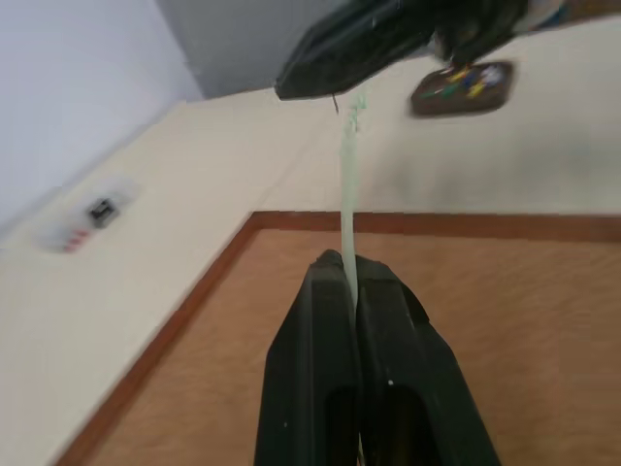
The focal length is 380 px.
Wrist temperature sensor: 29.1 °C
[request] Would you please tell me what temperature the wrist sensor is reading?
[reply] The wrist temperature sensor reads 29.1 °C.
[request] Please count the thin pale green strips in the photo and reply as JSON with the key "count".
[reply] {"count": 1}
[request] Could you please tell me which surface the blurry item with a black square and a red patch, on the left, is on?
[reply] It is on the pale, whitish surface.
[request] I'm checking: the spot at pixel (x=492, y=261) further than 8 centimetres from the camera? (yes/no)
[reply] Yes
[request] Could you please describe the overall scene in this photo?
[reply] A black gripper reaches in from the bottom of the view, with a thin pale green strip running up from it towards another dark object at the top. Behind them is a brown panel with a darker reddish-brown border, next to a pale surface. A few blurry items can be seen in the background.
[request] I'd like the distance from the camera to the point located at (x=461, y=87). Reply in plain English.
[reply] It's roughly 34.9 centimetres from the lens.
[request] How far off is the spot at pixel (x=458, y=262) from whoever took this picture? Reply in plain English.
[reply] The depth is 19.8 centimetres.
